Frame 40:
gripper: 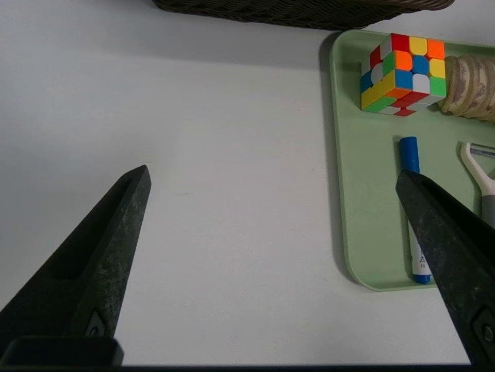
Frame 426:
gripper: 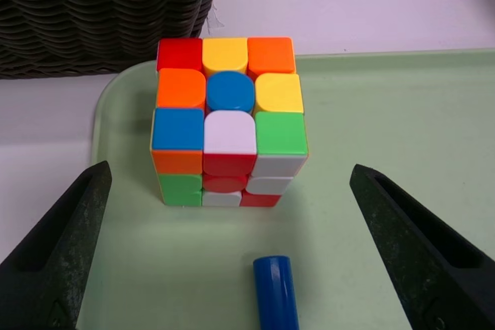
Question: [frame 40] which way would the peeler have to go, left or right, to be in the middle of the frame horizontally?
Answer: left

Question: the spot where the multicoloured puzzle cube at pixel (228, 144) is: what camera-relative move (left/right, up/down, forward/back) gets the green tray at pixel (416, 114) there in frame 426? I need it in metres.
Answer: left: 0.116, down: 0.027 and back: 0.076

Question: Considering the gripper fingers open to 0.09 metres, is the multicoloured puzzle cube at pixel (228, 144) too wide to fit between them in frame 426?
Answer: no

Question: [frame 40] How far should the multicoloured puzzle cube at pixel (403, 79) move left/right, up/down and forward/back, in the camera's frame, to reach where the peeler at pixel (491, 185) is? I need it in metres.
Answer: right: 0.119, down: 0.094 and forward: 0.054

